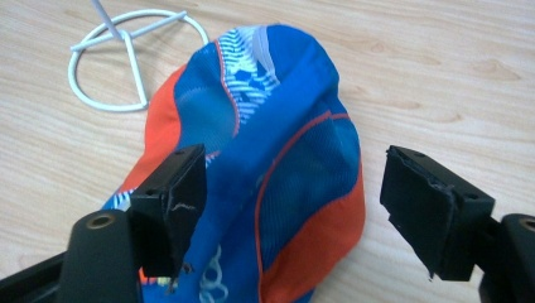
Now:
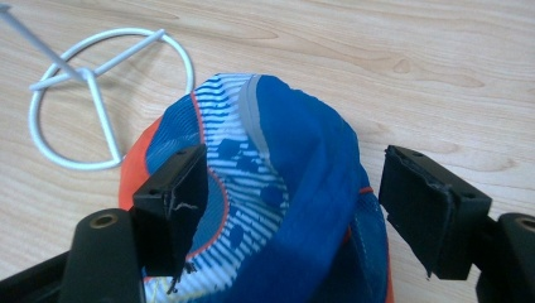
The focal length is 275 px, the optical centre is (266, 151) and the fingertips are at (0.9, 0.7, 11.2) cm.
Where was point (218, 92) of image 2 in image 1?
[235, 41]
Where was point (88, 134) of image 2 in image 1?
[118, 86]
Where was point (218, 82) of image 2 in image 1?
[236, 34]
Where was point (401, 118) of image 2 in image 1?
[376, 83]
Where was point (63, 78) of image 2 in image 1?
[103, 39]
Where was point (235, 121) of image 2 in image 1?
[248, 59]
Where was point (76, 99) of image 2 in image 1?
[108, 60]
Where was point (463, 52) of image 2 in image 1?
[425, 40]
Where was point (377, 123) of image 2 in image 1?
[357, 86]
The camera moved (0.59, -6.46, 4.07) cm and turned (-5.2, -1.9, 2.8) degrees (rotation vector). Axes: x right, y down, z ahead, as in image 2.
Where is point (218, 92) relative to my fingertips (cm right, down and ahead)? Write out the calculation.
Match in image 1: (235, 41)
Lens distortion: small
With the camera's turn undone = (235, 41) rotated by (5.2, 1.9, -2.8) degrees = (237, 13)
Parallax in y = 13 - 92 = -79 px
Pixels from centre = 13 - 151 = -138 px
Depth = (focal length * move down - pixels from centre * move ahead) / parallax = (275 * (-6.46) - (-138) * 4.07) / (-79) = (-1776.5 - (-561.66)) / (-79) = -1214.84 / (-79) = 15.4 cm
Right of the camera = (x - centre x) * depth / focal length = (218 - 266) * 15.4 / 275 = -2.7 cm
Down from the camera = (y - centre y) * depth / focal length = (92 - 151) * 15.4 / 275 = -3.3 cm
From the fingertips = (right, down, depth) - fingertips = (-2.7, -3.3, 15.4) - (0.9, 0.7, 11.2) = (-3.6, -4.0, 4.2) cm
Would the fingertips close on that exact spot? no
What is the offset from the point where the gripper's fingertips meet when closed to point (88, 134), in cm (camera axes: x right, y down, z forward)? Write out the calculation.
Match in image 1: (118, 86)
Lens distortion: small
With the camera's turn undone = (118, 86) rotated by (5.2, 1.9, -2.8) degrees = (122, 68)
Parallax in y = 68 - 134 = -66 px
Pixels from centre = 68 - 151 = -83 px
Depth = (focal length * move down - pixels from centre * move ahead) / parallax = (275 * (-6.46) - (-83) * 4.07) / (-66) = (-1776.5 - (-337.81)) / (-66) = -1438.69 / (-66) = 21.8 cm
Right of the camera = (x - centre x) * depth / focal length = (88 - 266) * 21.8 / 275 = -14.1 cm
Down from the camera = (y - centre y) * depth / focal length = (134 - 151) * 21.8 / 275 = -1.3 cm
From the fingertips = (right, down, depth) - fingertips = (-14.1, -1.3, 21.8) - (0.9, 0.7, 11.2) = (-15.0, -2.0, 10.6) cm
Would the fingertips close on that exact spot? no
